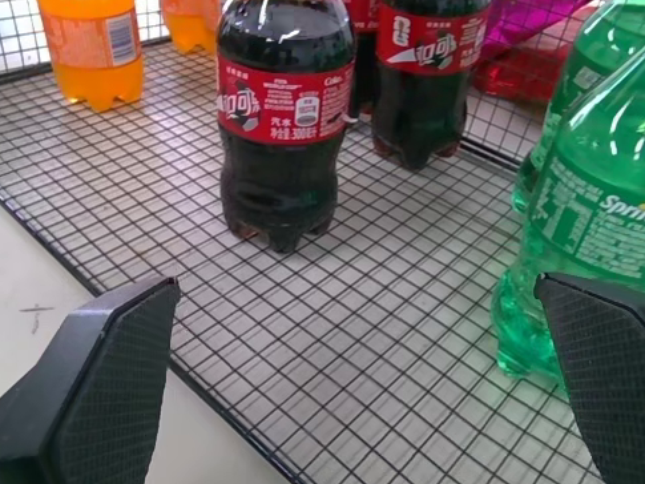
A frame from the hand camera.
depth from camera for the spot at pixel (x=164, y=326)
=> 9.0cm
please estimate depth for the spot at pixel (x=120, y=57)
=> 36.1cm
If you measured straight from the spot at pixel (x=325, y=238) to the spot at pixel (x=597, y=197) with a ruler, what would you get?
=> 15.2cm
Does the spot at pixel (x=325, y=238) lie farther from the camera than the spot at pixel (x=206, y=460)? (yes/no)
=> yes
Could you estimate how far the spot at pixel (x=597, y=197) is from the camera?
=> 16.6cm
